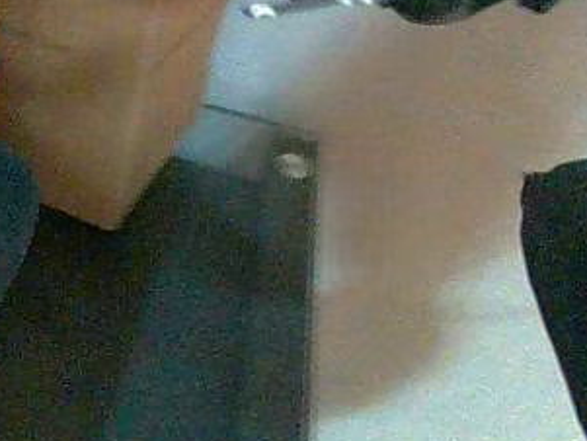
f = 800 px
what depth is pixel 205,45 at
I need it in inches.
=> approx. 22.5 in
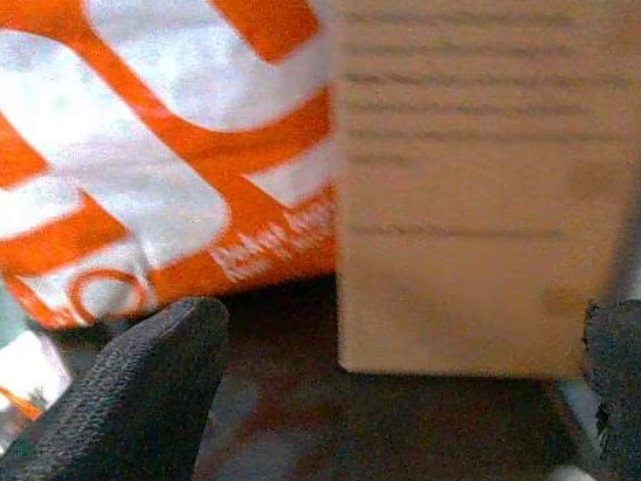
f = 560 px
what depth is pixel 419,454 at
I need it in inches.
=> approx. 14.2 in
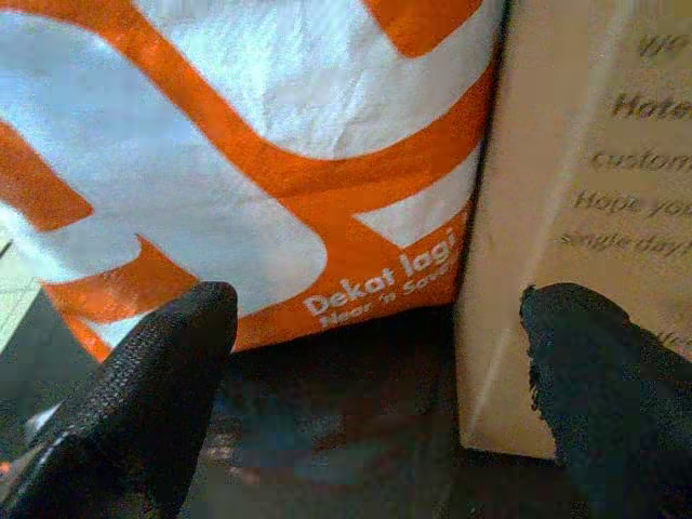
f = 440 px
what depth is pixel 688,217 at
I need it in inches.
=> approx. 4.7 in
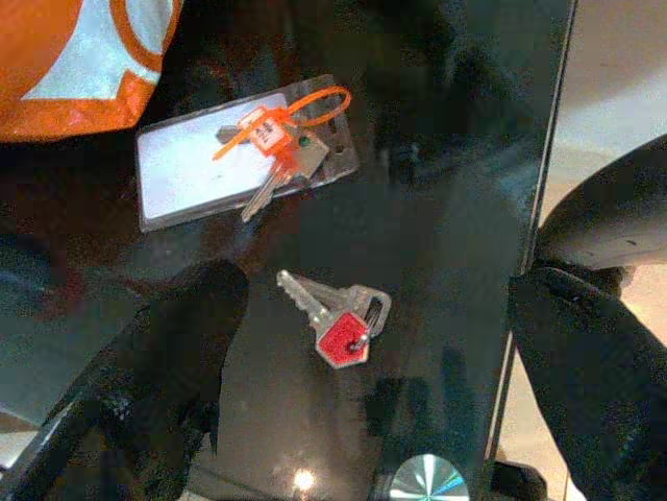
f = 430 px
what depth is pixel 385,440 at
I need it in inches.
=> approx. 7.1 in
